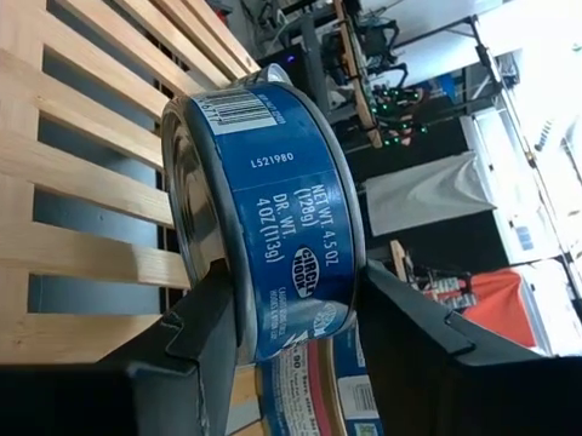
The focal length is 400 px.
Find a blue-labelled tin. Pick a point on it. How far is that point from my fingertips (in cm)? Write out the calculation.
Where the fingertips would meet: pixel (304, 283), depth ≈ 10.9 cm
Blue-labelled tin: pixel (266, 210), depth ≈ 8.8 cm
Ahead = object depth - fingertip depth = 8.8 - 10.9 = -2.1 cm
Right of the fingertips ≈ -1.0 cm
Down from the fingertips ≈ -2.0 cm
Total distance = √(ahead² + right² + down²) = √((-2.1)² + (-1.0)² + (-2.0)²) = 3.1 cm
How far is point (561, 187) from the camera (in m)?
4.004
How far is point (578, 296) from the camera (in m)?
3.648
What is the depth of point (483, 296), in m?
3.830
